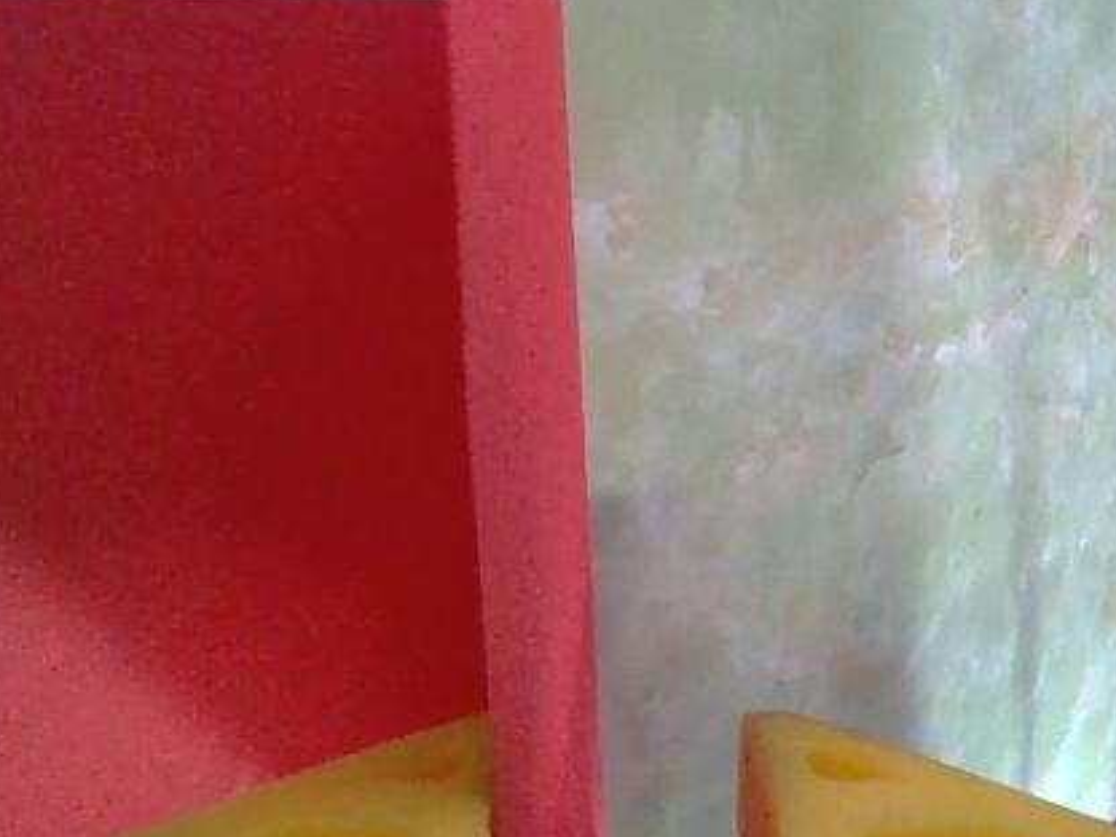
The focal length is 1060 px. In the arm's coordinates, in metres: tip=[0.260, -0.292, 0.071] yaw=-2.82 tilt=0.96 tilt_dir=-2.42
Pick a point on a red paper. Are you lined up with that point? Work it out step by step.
Red paper: at (130, 301)
Spot straight below the gripper: (280, 560)
Offset right in the picture: about -0.016 m
Offset up in the picture: about 0.033 m
Picture right, in the arm's axes = (cos(yaw), sin(yaw)) = (cos(-2.82), sin(-2.82)) = (-0.949, -0.316)
Picture up, in the arm's axes = (-sin(yaw), cos(yaw)) = (0.316, -0.949)
Move = offset right * picture right + offset up * picture up = -0.016 * (-0.949, -0.316) + 0.033 * (0.316, -0.949) = (0.026, -0.026) m
Goal = tip + move = (0.260, -0.292) + (0.026, -0.026) = (0.286, -0.318) m
Length of the move = sqrt(0.026^2 + (-0.026)^2) = 0.037 m
Lined up (within 0.02 m)? 0.037 >= 0.02, so no
